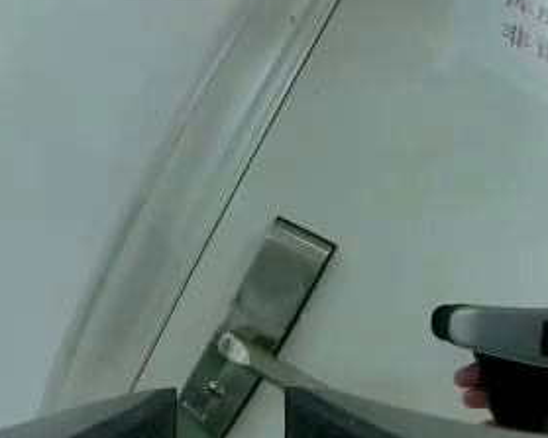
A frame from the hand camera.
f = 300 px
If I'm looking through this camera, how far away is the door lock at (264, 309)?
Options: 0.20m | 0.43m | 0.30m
0.30m
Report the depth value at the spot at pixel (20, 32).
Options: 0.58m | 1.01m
0.58m
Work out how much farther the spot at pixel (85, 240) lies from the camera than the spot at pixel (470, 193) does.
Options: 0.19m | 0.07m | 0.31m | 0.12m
0.07m
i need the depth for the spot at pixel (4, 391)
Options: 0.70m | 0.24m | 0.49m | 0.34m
0.34m
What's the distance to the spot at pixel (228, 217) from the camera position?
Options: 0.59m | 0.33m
0.33m
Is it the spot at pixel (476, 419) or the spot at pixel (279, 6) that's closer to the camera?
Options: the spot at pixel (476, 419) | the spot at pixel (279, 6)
the spot at pixel (476, 419)
